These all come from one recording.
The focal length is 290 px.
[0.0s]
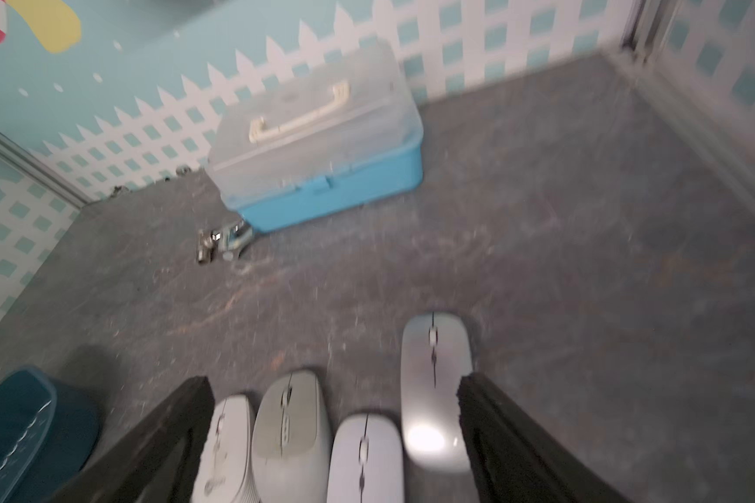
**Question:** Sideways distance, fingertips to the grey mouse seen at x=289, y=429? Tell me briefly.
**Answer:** It comes to 0.039 meters to the left.

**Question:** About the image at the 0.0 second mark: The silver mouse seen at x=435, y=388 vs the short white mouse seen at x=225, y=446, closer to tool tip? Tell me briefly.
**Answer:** The silver mouse — that one's closer.

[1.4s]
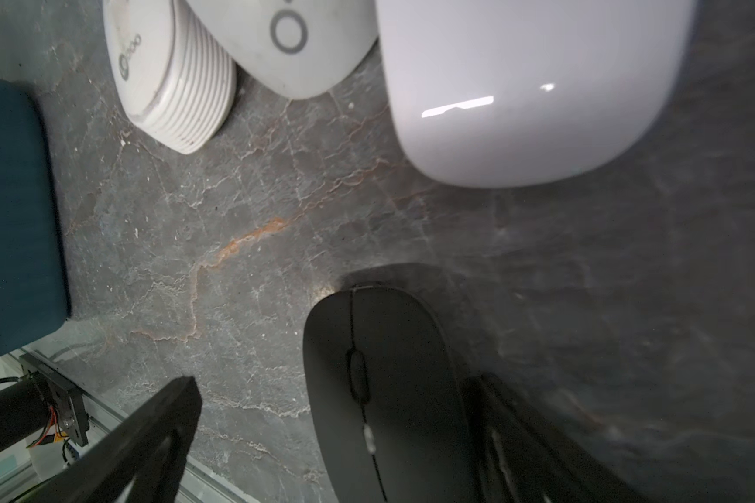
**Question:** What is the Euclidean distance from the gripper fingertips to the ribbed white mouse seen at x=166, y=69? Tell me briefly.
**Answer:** 0.128 meters away.

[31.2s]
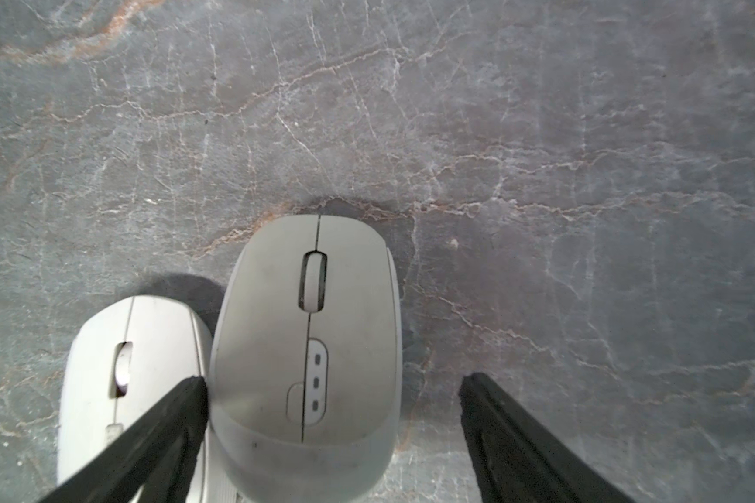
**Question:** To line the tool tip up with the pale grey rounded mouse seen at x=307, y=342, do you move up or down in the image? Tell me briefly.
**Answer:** Direction: up.

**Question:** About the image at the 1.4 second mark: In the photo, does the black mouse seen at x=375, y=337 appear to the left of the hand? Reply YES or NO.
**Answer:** NO.

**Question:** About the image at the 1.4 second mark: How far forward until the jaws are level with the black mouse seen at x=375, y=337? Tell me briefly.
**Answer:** 0.009 meters more.

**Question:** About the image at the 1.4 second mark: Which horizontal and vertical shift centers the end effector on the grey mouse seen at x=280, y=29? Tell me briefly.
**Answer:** I'd say 0.018 meters to the left and 0.100 meters up.

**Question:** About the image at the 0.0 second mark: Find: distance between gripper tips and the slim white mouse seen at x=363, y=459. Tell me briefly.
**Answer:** Around 0.175 meters to the slim white mouse seen at x=363, y=459.

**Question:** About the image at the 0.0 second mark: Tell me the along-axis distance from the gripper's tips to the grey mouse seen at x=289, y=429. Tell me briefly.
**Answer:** 0.088 meters forward.

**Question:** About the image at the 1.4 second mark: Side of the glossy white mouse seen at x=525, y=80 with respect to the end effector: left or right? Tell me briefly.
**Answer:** Right for the glossy white mouse seen at x=525, y=80.

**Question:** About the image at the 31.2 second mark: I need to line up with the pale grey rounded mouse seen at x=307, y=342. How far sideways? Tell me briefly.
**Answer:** About 0.009 meters to the left.

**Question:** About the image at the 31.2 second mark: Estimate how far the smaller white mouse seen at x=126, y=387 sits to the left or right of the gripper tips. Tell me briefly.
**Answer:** About 0.074 meters to the left, I think.

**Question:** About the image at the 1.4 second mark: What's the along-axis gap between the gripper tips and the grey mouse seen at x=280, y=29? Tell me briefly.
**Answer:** Approximately 0.042 meters.

